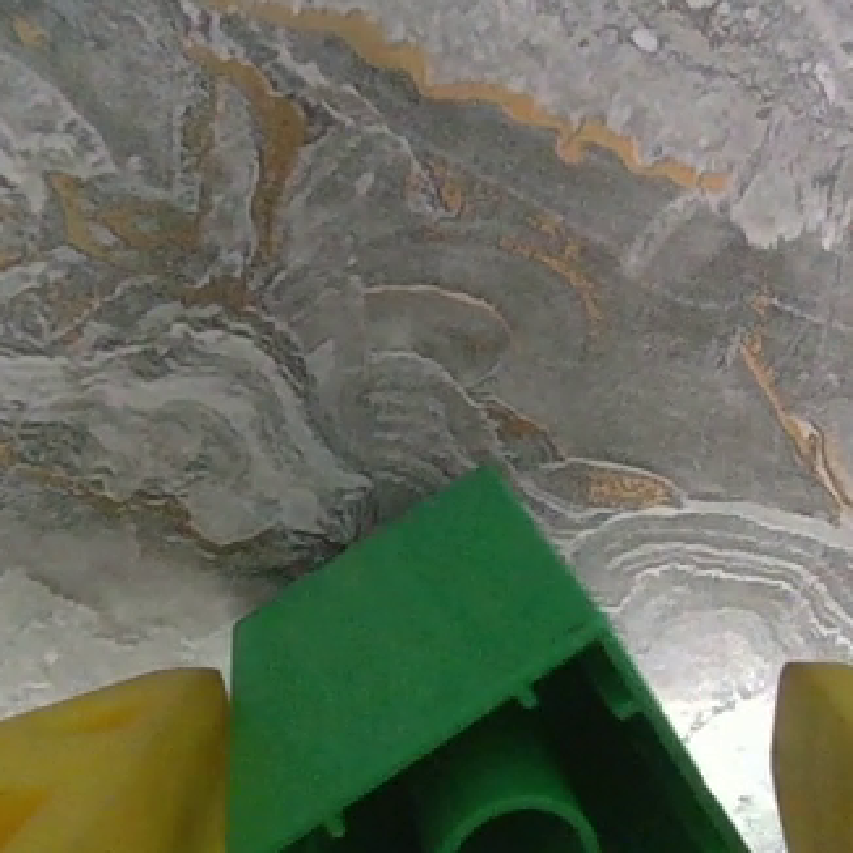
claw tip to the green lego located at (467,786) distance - 0.7in
